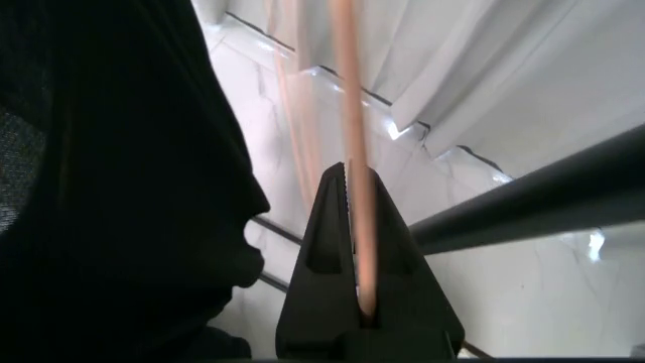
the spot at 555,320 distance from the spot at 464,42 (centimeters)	92.3
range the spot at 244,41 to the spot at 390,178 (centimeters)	73.6
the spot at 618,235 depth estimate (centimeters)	111.4
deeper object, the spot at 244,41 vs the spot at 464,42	spot at 244,41
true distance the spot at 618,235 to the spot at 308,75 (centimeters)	122.7
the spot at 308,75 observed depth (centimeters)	119.7
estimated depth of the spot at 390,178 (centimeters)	112.6
